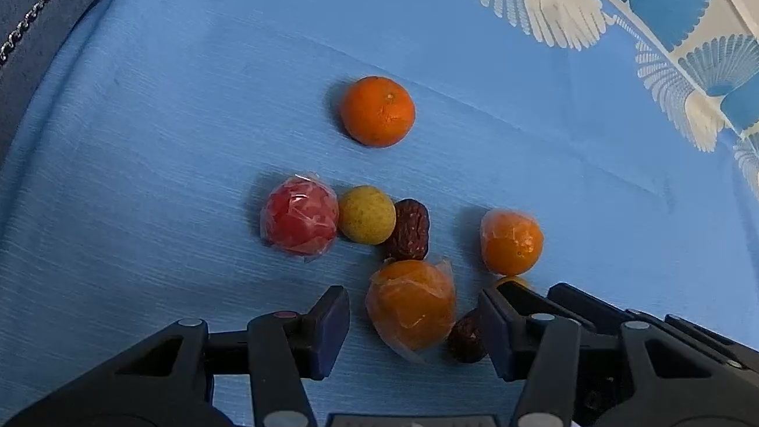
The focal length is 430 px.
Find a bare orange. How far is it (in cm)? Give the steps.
Location: (378, 111)
Opposite edges: (347, 90), (406, 134)
Span in pixels = √((406 - 347)² + (134 - 90)²) = 74 px
True span ≈ 3.7 cm
Distance = focal length · true span / span in pixels = 430 · 3.7 / 74 = 21.5 cm
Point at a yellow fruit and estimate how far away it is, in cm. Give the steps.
Location: (366, 214)
Opposite edges: (367, 185), (367, 245)
Span in pixels = 245 - 185 = 60 px
True span ≈ 2.7 cm
Distance = focal length · true span / span in pixels = 430 · 2.7 / 60 = 19.4 cm
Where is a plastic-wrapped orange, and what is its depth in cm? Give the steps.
Location: (411, 306)
Opposite edges: (366, 310), (455, 310)
Span in pixels = 455 - 366 = 89 px
True span ≈ 3.7 cm
Distance = focal length · true span / span in pixels = 430 · 3.7 / 89 = 17.9 cm
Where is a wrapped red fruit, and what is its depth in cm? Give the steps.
Location: (299, 225)
Opposite edges: (296, 255), (303, 176)
Span in pixels = √((303 - 296)² + (255 - 176)²) = 79 px
True span ≈ 3.3 cm
Distance = focal length · true span / span in pixels = 430 · 3.3 / 79 = 18.0 cm
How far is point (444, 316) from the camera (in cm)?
17.6
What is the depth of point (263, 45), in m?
0.215
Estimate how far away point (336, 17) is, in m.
0.251
